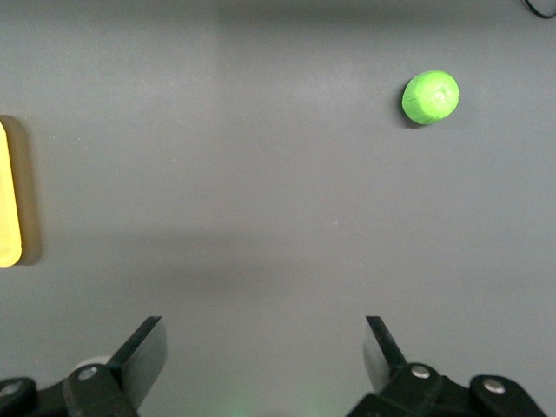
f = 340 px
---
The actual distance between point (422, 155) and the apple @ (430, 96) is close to 108 mm.
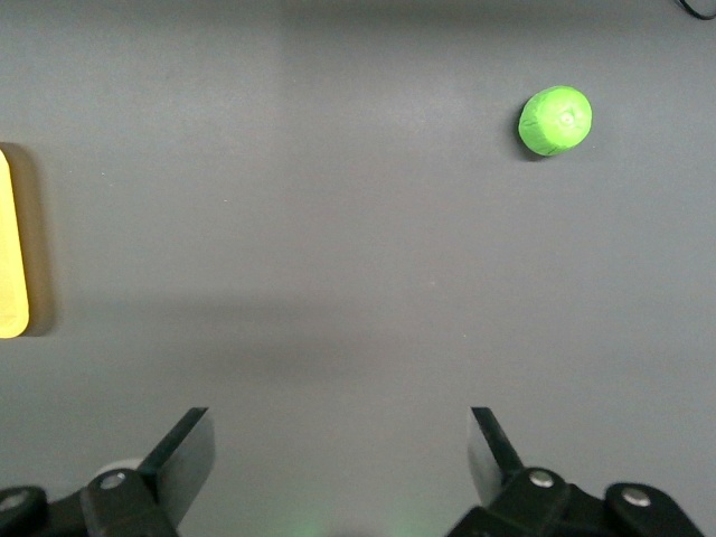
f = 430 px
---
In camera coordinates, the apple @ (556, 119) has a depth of 460 mm.
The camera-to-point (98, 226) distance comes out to 564 mm.
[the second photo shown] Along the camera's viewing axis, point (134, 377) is 606 mm out.
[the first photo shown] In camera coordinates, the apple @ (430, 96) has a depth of 461 mm.
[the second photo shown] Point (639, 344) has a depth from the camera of 579 mm.
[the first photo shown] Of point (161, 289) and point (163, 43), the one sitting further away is point (161, 289).
